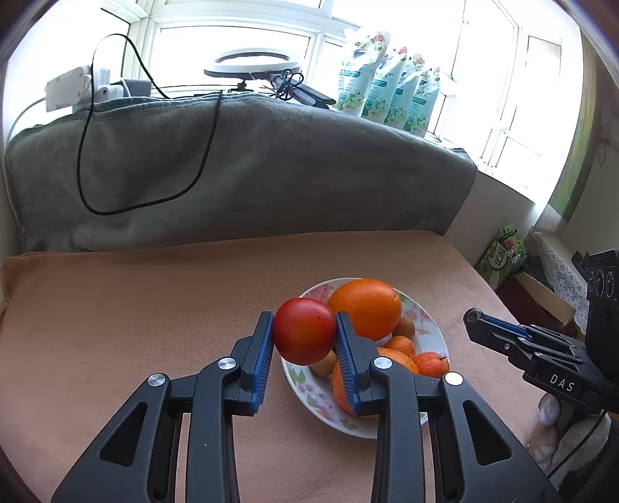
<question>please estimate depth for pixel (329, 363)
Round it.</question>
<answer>0.19 metres</answer>
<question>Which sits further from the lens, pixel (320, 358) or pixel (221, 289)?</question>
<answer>pixel (221, 289)</answer>
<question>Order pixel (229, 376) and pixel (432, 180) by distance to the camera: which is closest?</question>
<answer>pixel (229, 376)</answer>
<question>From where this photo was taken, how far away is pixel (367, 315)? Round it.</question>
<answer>0.20 metres</answer>
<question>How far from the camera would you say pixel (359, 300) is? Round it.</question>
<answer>0.21 metres</answer>
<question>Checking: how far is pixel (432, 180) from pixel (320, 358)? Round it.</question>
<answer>0.38 metres</answer>
